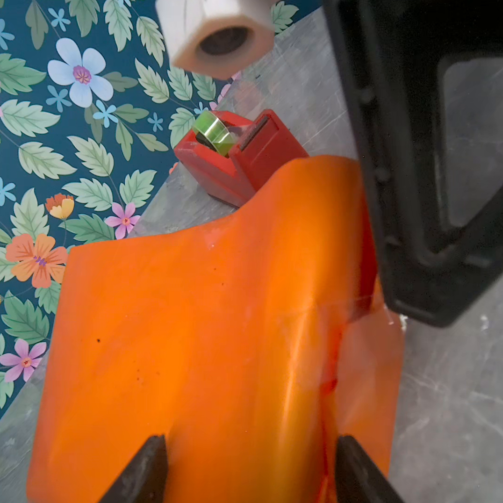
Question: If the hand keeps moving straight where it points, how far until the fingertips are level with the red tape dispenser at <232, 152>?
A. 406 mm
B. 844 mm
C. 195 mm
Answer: C

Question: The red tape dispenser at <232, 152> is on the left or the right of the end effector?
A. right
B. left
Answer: B

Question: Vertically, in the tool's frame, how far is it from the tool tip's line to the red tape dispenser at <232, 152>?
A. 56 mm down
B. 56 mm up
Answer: B

